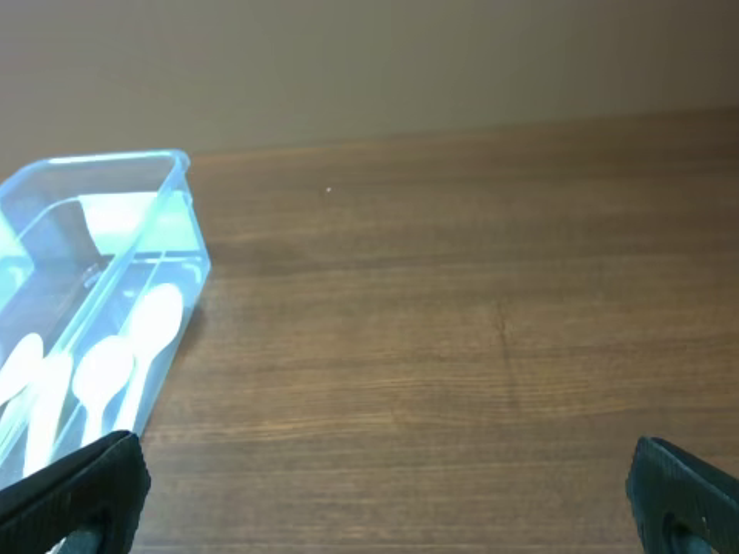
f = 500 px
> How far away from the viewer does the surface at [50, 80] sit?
Around 534 mm.
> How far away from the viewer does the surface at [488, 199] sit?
Around 468 mm.
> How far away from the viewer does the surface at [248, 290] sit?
Around 403 mm.
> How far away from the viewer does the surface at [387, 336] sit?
Around 351 mm.
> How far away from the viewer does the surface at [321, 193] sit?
Around 506 mm.
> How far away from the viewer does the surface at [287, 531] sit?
Around 256 mm.
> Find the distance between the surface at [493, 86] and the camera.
Around 547 mm.
